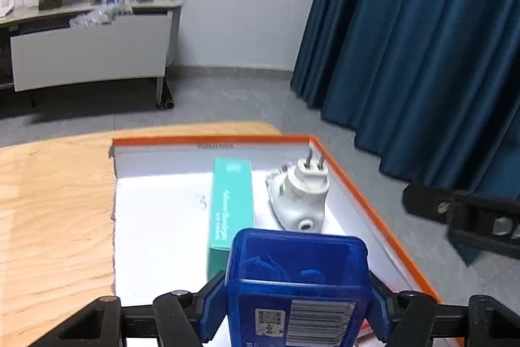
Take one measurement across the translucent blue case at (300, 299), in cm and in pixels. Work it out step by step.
True size: about 5.4 cm
Opposite edges: (226, 297), (371, 302)
Size in pixels = sqrt((371 - 226)^2 + (302 - 297)^2) = 145 px
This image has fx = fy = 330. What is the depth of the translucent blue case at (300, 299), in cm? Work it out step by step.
Depth = focal length * true size / size in pixels = 330 * 5.4 / 145 = 12.3 cm
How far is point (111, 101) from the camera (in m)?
1.193
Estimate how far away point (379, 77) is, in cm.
117.0
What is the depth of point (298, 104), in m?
1.554
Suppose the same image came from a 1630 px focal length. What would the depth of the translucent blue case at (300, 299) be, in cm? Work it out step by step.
Depth = focal length * true size / size in pixels = 1630 * 5.4 / 145 = 60.7 cm
